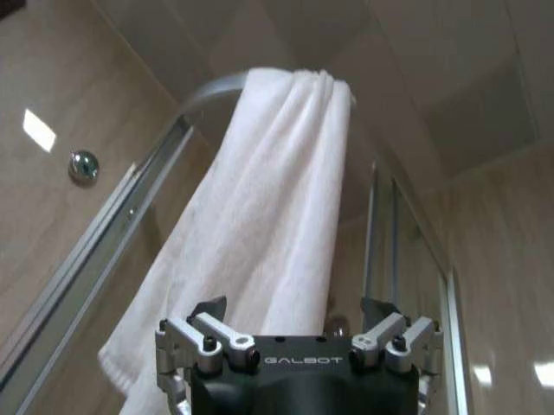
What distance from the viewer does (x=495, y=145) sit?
3.306 ft

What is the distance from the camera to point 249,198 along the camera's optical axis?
1.397ft

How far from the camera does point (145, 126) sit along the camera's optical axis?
1.16m

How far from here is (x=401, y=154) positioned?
1.12 m

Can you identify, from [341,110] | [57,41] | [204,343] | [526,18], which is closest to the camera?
[204,343]

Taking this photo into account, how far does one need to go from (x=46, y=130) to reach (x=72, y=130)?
0.236ft

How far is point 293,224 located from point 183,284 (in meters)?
0.17

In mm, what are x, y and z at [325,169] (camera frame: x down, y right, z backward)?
(-61, 76, -505)

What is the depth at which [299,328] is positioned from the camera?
0.35 m

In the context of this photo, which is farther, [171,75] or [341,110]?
[171,75]

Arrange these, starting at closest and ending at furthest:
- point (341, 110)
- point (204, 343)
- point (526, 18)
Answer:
point (204, 343) → point (341, 110) → point (526, 18)

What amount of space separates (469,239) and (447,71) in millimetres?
433

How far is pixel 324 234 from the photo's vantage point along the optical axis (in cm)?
42.1

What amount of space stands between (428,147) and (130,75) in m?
1.22

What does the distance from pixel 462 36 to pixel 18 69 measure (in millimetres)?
1403

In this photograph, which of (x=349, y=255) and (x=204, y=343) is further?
(x=349, y=255)

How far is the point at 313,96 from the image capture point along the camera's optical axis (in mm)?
606

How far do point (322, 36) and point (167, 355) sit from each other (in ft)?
3.17

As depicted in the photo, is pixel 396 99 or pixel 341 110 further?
pixel 396 99

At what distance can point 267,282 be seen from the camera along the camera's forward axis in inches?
15.37

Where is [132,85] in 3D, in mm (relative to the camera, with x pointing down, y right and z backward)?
(-402, -625, -1152)

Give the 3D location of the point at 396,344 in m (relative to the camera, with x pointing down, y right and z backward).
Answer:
(0.044, 0.051, -0.127)

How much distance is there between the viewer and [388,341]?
132mm
